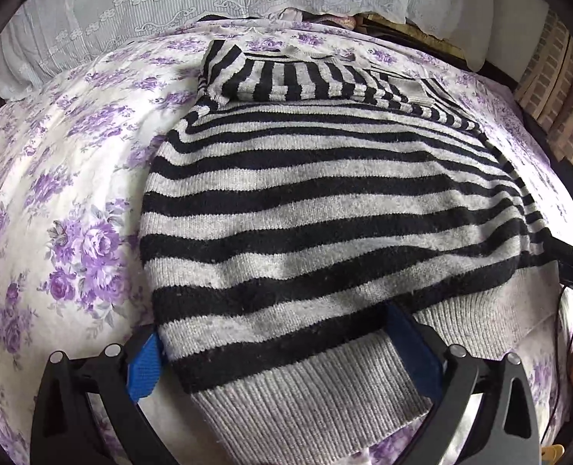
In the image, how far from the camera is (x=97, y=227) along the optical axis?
105 mm

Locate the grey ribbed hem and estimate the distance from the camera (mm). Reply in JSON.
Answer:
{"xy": [307, 397], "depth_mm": 75}

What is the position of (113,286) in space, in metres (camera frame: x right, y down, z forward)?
(-0.089, 0.027, 0.094)

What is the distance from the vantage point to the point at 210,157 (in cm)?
13.8

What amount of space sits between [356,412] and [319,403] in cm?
1.7

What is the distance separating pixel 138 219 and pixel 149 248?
0.103ft

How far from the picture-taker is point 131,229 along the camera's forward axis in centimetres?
11.2

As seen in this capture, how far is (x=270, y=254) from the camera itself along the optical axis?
4.39 inches

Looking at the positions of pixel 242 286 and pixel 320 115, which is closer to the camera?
pixel 242 286

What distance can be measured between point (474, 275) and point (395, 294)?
54 millimetres

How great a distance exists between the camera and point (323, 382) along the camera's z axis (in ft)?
0.261

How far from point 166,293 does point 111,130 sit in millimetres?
170

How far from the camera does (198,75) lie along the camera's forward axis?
0.800ft

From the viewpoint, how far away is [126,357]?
0.203 feet

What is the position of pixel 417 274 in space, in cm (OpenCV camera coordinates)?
(6.5, 2.0, 10.2)

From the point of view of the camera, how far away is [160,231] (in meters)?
0.105

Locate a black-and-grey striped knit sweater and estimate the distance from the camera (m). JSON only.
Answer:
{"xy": [326, 199], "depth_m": 0.130}

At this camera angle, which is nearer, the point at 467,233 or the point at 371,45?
the point at 467,233
